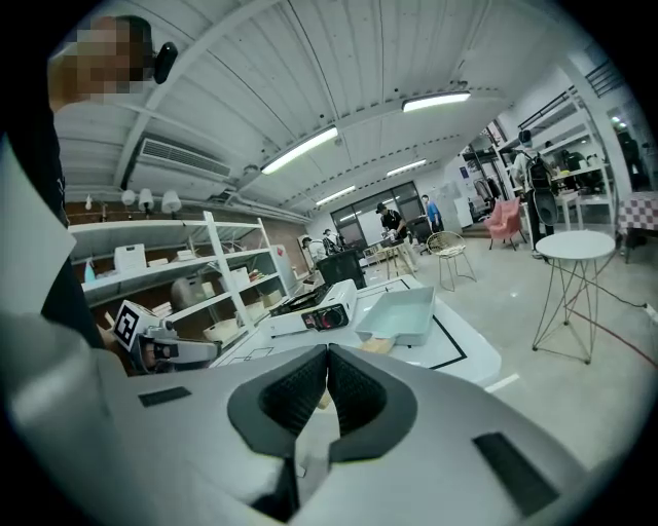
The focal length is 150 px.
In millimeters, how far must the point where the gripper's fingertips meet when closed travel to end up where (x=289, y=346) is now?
399

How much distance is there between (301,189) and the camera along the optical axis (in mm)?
3891

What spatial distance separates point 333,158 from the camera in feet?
9.669

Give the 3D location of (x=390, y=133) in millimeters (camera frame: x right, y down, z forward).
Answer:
(1235, -2771, 2456)

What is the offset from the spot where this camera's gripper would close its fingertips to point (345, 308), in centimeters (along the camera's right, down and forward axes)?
(5.4, 6.2, 32.8)

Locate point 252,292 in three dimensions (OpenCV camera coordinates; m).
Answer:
(-1.366, 0.420, 2.573)

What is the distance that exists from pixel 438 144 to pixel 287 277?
528.1cm

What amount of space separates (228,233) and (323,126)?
2.188 meters

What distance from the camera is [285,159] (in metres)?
1.915

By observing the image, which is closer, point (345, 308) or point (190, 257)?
point (345, 308)

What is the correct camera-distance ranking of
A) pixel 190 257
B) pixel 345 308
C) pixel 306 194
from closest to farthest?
pixel 345 308, pixel 190 257, pixel 306 194

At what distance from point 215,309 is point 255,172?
2.297m

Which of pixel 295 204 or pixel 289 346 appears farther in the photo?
pixel 295 204

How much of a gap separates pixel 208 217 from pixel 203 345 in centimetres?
193.2

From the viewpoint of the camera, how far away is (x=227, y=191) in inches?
83.10

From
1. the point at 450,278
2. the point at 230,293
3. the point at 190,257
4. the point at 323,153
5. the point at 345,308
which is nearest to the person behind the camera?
the point at 345,308

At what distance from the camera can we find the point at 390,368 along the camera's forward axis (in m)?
0.069

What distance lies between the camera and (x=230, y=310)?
6.632 ft

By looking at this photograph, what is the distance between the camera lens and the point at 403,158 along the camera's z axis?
11.862 feet

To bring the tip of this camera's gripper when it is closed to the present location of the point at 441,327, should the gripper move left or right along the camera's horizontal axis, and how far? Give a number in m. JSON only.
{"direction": "right", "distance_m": 0.237}

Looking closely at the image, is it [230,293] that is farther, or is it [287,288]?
[287,288]

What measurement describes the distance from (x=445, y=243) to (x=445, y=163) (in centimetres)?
312.5

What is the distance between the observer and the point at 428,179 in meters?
4.453

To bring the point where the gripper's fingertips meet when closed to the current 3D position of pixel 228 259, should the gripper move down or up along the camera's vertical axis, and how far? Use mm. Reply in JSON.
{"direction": "up", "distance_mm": 167}

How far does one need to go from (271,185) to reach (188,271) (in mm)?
2571

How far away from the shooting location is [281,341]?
0.496m

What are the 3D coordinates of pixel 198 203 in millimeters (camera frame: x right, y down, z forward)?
(-2002, -994, 1868)
